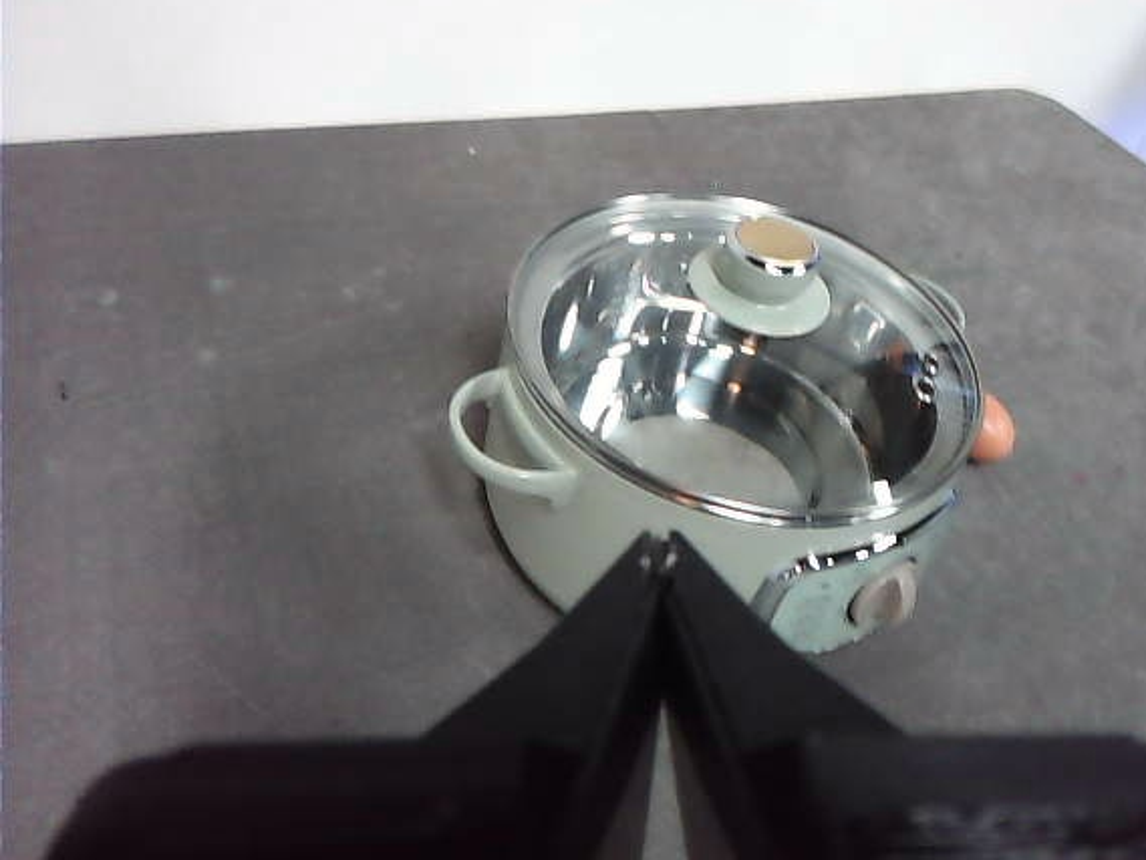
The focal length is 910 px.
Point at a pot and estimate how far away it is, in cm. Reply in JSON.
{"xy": [726, 425], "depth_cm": 56.9}
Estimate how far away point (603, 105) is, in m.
0.892
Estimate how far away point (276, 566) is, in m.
0.467
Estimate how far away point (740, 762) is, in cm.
7.3
